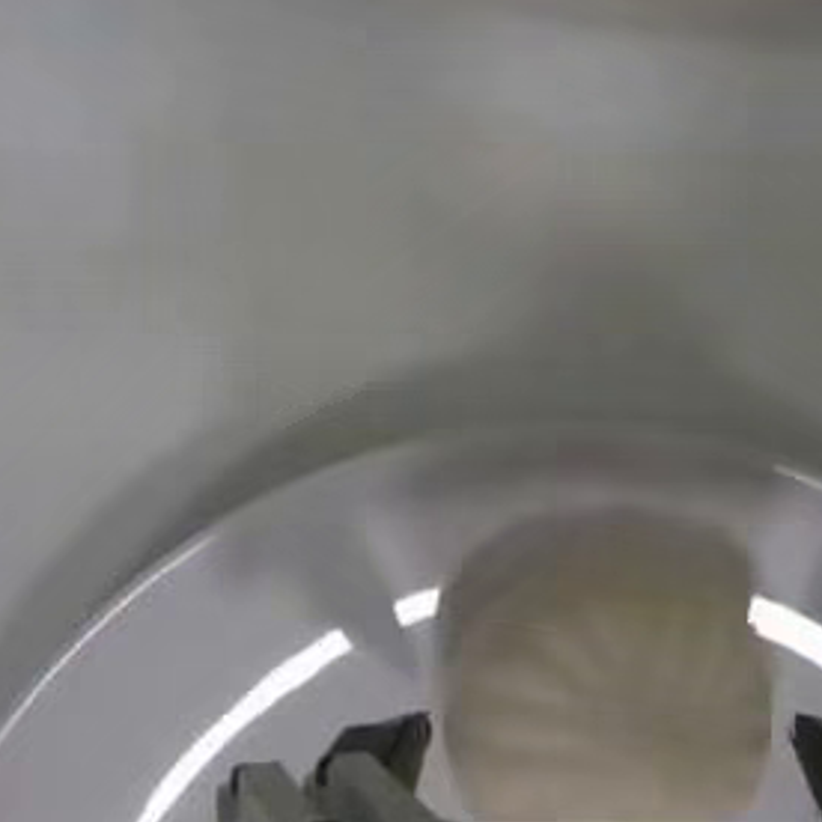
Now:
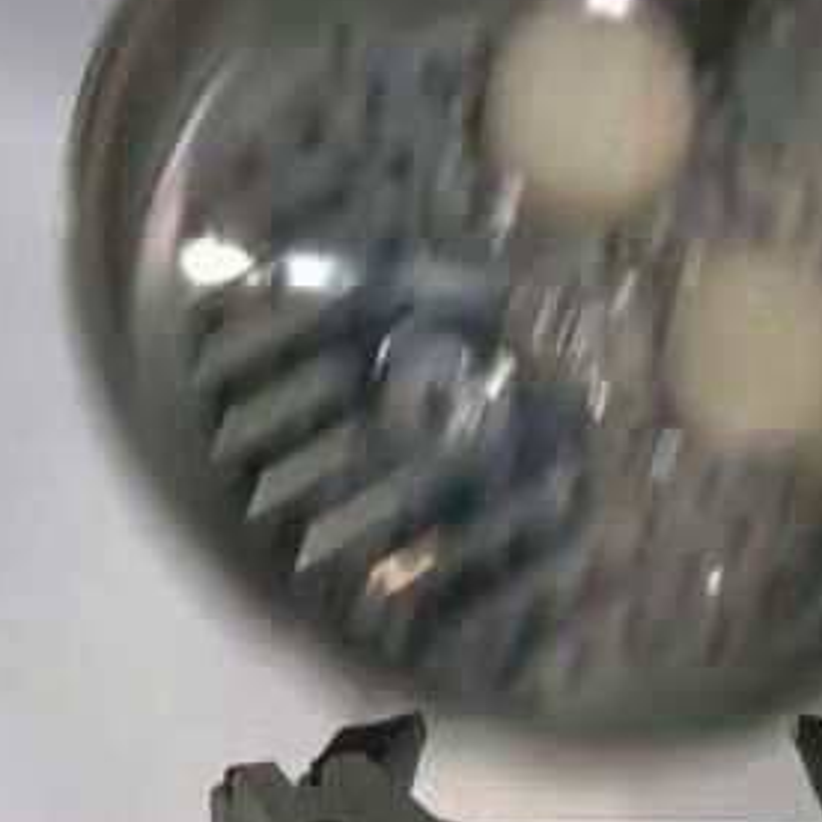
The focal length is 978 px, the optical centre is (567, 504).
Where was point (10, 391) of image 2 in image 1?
out of view
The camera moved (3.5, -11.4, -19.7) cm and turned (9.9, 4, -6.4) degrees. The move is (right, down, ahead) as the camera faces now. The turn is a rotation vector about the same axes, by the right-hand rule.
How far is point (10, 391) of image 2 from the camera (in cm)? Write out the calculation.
Same point in image 1: out of view, so can't triangulate
Depth by eye ≈ 42.9 cm
